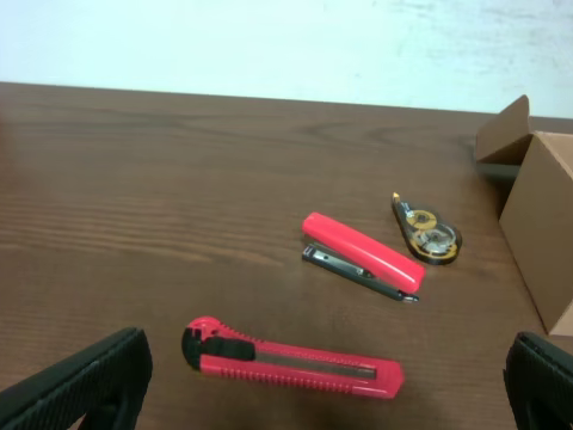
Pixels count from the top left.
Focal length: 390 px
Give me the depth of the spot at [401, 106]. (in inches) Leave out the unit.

22.9

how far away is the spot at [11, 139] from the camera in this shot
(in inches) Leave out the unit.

19.8

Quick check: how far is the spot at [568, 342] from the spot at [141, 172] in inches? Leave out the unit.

16.9

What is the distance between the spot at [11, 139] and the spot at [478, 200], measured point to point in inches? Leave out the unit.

21.7

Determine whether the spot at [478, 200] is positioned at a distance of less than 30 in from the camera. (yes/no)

yes

